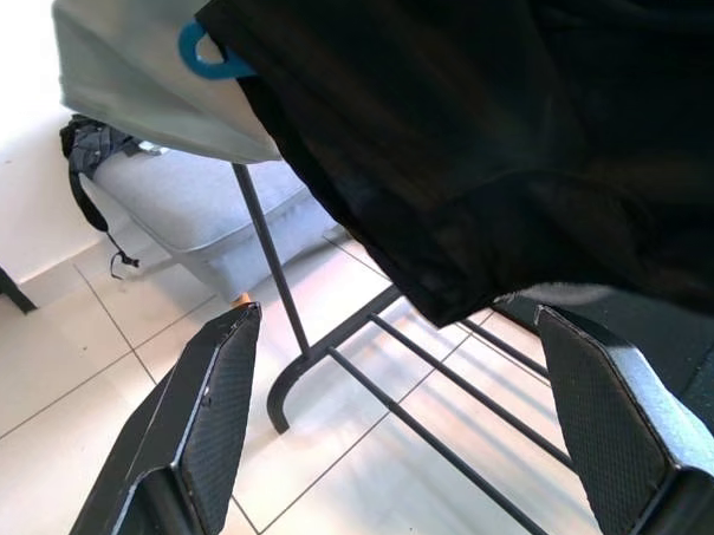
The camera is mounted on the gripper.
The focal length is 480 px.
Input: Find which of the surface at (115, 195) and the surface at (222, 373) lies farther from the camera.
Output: The surface at (115, 195).
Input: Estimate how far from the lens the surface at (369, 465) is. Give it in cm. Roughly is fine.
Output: Around 82 cm.
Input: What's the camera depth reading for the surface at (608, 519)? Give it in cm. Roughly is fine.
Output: Around 8 cm.
